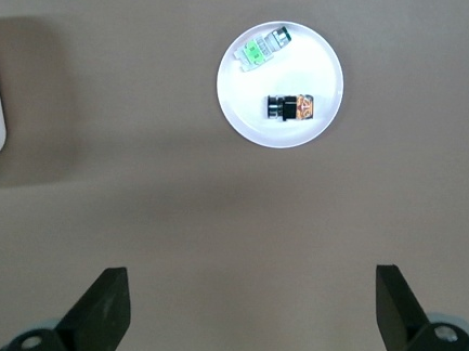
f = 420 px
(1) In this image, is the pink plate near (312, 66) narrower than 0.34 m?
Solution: yes
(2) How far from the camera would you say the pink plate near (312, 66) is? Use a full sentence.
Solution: The z-distance from the camera to the pink plate near (312, 66) is 0.62 m.
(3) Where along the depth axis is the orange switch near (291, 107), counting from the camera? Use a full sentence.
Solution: From the viewpoint of this photo, the orange switch near (291, 107) is 0.63 m away.
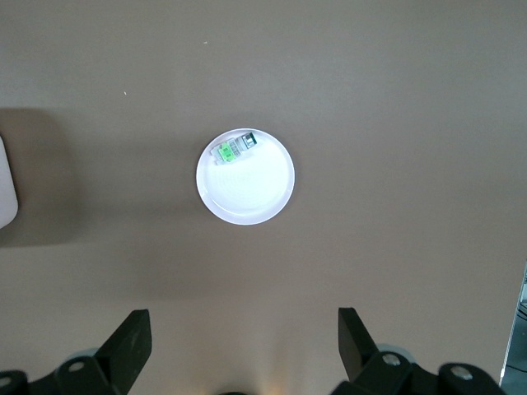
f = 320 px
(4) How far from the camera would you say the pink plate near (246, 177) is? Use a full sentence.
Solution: The z-distance from the camera to the pink plate near (246, 177) is 0.62 m.
